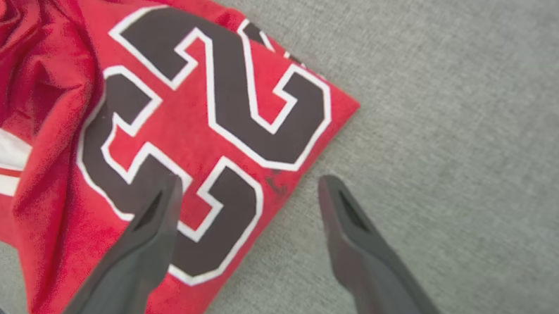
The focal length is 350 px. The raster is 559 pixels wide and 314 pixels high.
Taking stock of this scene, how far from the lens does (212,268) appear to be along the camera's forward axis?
4.78 inches

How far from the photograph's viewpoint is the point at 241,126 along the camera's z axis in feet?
0.418

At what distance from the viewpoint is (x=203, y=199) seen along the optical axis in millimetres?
119

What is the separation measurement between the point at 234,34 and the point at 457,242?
12.3cm

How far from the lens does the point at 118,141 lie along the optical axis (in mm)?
117

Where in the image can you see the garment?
(64, 92)

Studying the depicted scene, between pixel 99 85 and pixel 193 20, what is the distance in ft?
0.145

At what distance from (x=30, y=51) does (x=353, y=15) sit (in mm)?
134

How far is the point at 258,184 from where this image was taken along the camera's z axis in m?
0.126

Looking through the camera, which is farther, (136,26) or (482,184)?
(482,184)

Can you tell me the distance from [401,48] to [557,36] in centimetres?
6.2

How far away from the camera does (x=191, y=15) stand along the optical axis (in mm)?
134

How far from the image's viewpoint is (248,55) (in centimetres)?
13.5

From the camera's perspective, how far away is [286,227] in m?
0.153

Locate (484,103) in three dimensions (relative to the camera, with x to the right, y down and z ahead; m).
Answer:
(0.083, -0.022, 0.148)

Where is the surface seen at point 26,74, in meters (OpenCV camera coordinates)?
(-0.097, -0.032, 0.122)

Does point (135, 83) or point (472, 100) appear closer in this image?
point (135, 83)
